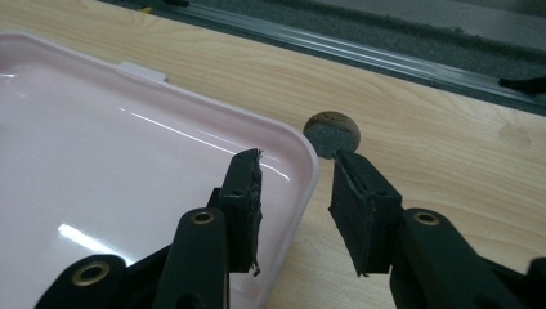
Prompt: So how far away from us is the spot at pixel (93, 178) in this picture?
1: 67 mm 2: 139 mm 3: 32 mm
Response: 2: 139 mm

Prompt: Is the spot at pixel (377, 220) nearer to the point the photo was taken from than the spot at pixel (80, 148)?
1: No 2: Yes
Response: 2: Yes

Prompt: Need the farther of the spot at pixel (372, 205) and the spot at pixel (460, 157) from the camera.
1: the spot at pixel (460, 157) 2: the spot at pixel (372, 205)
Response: 1: the spot at pixel (460, 157)

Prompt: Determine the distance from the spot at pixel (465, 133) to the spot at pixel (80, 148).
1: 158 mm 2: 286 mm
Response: 2: 286 mm

